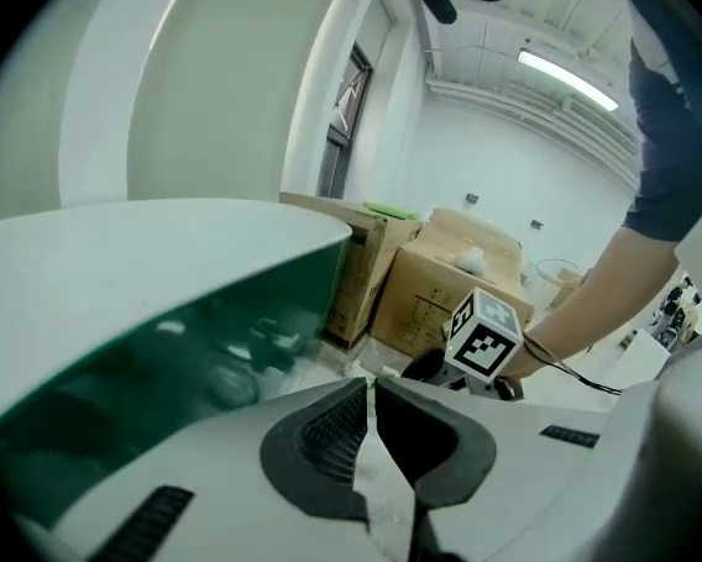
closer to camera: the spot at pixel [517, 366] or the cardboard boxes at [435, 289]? spot at pixel [517, 366]
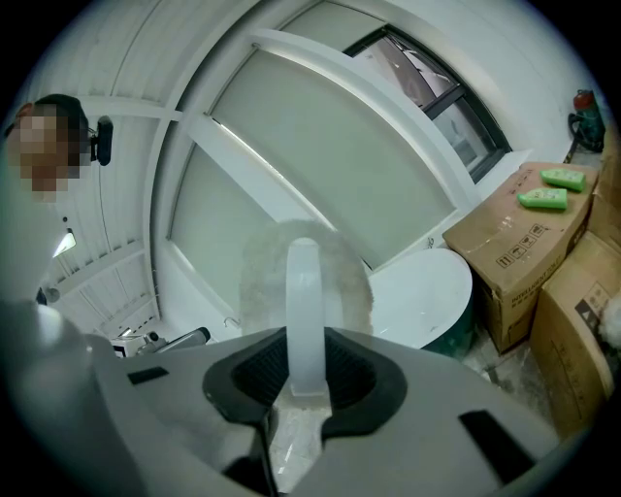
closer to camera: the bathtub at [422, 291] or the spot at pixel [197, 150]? bathtub at [422, 291]
